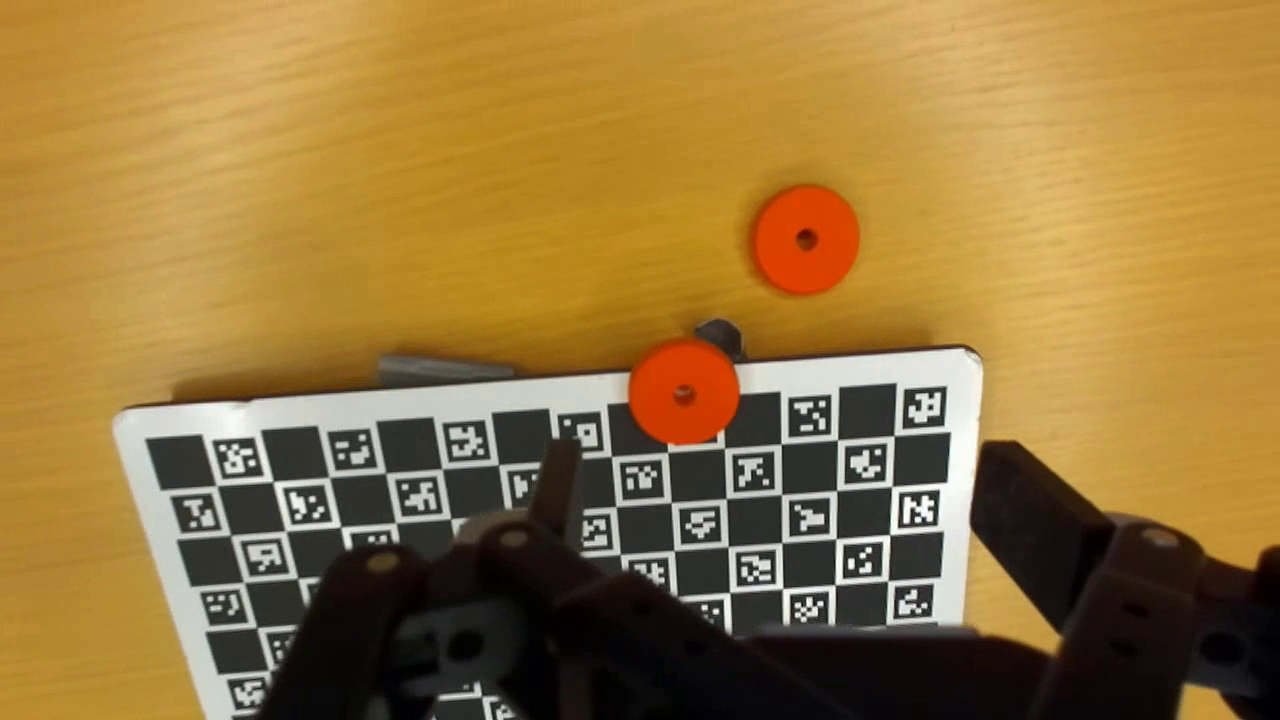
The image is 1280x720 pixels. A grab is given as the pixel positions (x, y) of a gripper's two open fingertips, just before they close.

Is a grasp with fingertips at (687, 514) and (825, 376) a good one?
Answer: No

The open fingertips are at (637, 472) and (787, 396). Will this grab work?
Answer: No

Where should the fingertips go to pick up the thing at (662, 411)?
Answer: [[598, 402], [764, 368]]

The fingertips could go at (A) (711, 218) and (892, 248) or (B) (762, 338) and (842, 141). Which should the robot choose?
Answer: A

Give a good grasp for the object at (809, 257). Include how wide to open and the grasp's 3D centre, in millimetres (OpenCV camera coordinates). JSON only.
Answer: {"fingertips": [[709, 271], [892, 210]], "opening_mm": 67, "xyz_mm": [55, -44, 259]}

